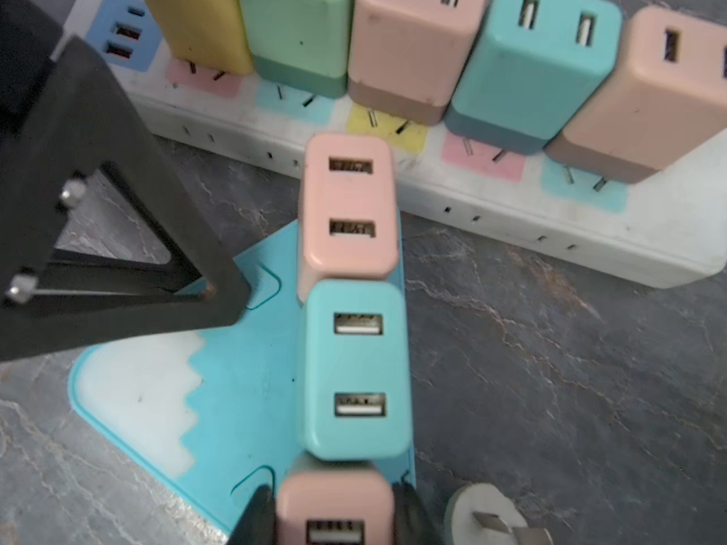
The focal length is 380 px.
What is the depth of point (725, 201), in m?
0.155
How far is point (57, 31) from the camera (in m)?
0.071
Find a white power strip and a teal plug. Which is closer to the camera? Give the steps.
White power strip: at (648, 231), depth ≈ 15.3 cm
Teal plug: at (544, 56), depth ≈ 11.9 cm
Compare the depths: 11.9 < 15.3
Closer to the camera: teal plug
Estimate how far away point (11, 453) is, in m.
0.167
